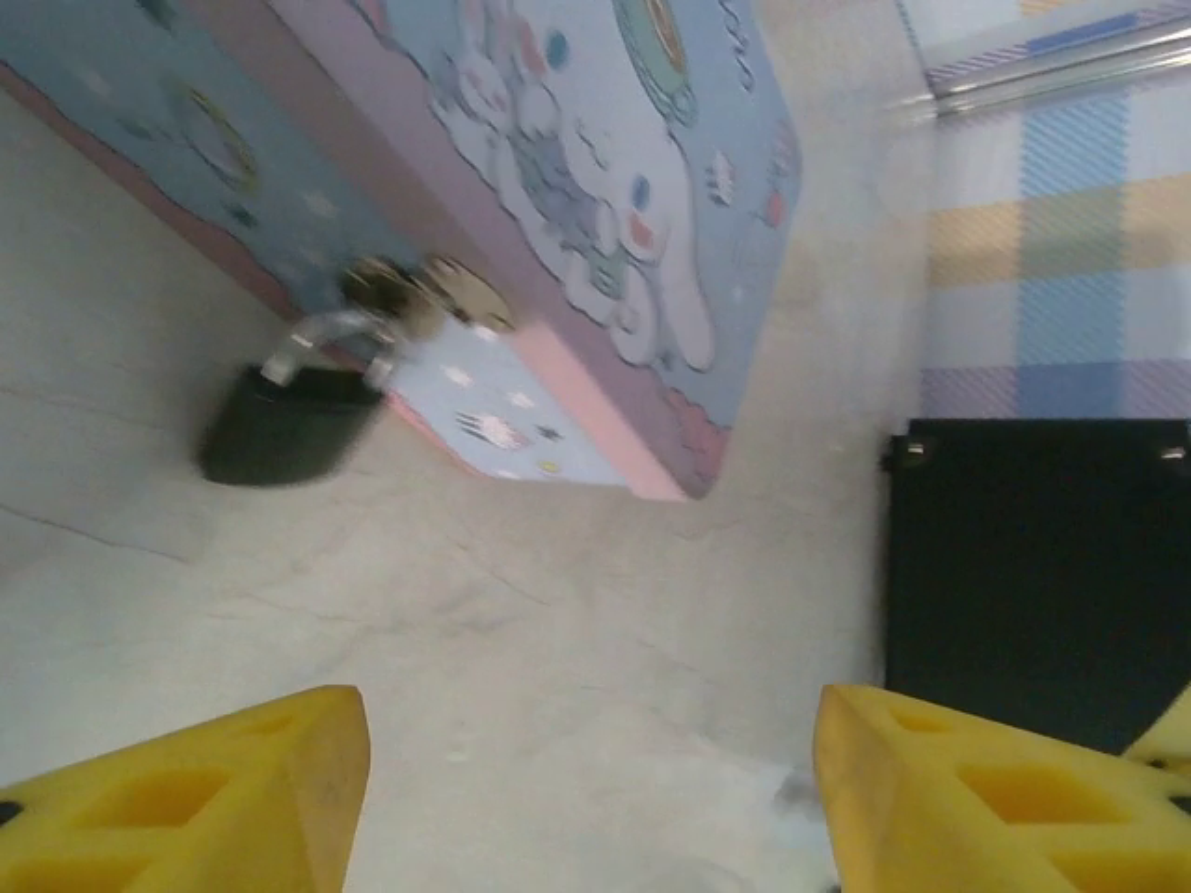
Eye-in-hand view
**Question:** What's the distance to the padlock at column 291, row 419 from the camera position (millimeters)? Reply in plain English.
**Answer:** The distance between the lens and the padlock at column 291, row 419 is 145 millimeters.

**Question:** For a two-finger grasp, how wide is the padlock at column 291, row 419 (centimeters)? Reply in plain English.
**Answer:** Edge to edge, the padlock at column 291, row 419 spans 2.7 centimeters.

